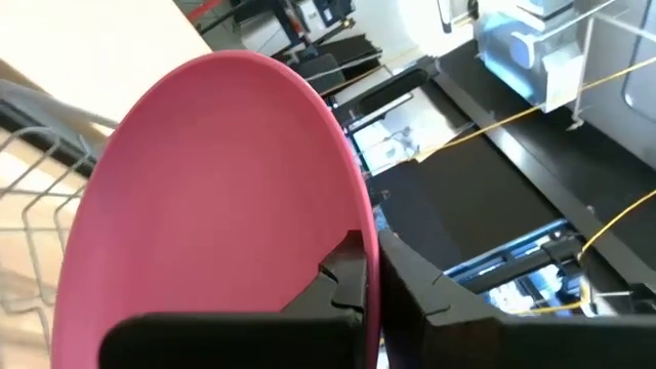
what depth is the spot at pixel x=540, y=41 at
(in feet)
8.5 ft.
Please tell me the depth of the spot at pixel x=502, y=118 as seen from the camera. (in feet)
11.2 ft.
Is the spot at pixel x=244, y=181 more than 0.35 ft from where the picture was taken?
Yes.
